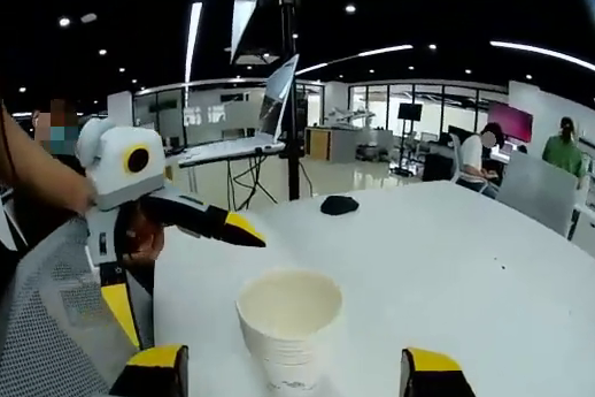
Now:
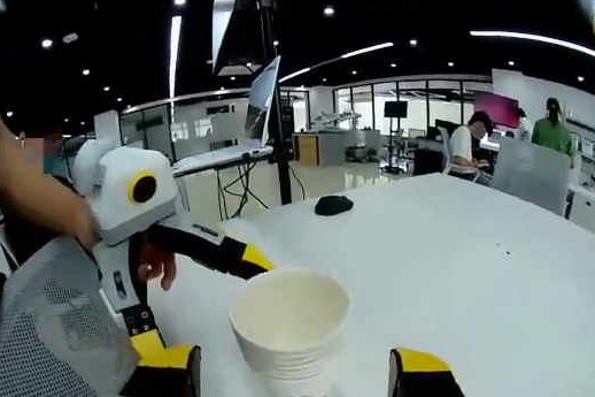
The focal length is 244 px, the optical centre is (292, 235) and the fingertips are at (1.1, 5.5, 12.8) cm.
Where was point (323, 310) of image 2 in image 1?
[319, 306]
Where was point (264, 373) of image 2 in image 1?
[260, 356]
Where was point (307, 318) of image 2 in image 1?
[305, 311]
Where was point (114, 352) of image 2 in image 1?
[111, 328]
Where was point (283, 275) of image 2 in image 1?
[286, 271]
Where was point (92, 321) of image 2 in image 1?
[93, 298]
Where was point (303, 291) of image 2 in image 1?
[303, 288]
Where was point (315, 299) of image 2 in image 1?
[313, 296]
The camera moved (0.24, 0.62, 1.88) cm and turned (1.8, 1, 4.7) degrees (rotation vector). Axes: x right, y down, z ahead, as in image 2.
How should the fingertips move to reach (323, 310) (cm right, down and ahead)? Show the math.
Match in image 1: (319, 306)
Lens distortion: small
Corrected for the turn = (319, 306) rotated by (-1.8, -1, -4.7) degrees = (321, 312)
Disparity in x = 321 - 323 = -2 px, too small to triangulate
Depth by eye ≈ 16.3 cm
Right of the camera ≈ 2.1 cm
Down from the camera ≈ 5.2 cm
From the fingertips = (right, down, depth) - fingertips = (2.1, 5.2, 16.3) - (1.1, 5.5, 12.8) = (1.0, -0.3, 3.5) cm
If I closed now, would that point be between the fingertips? no
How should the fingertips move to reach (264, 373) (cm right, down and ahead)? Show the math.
Match in image 1: (260, 356)
Lens distortion: too large to triangulate
Depth by eye ≈ 13.7 cm
Right of the camera ≈ -1.8 cm
Down from the camera ≈ 8.8 cm
From the fingertips = (right, down, depth) - fingertips = (-1.8, 8.8, 13.7) - (1.1, 5.5, 12.8) = (-2.9, 3.3, 0.9) cm
If I closed now, would that point be between the fingertips? no
